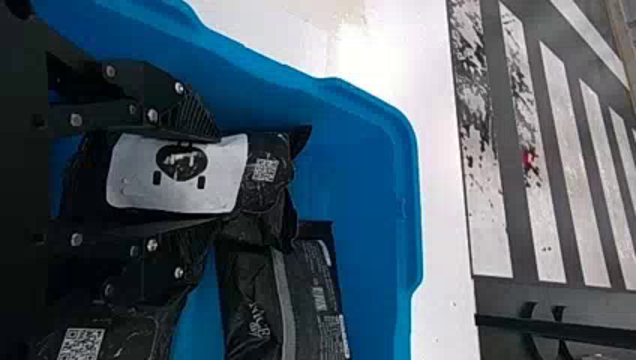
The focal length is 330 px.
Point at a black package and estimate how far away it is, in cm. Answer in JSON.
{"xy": [281, 303], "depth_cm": 18.7}
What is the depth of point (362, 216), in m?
0.235
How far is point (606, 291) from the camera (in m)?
2.704
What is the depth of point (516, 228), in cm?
206.1
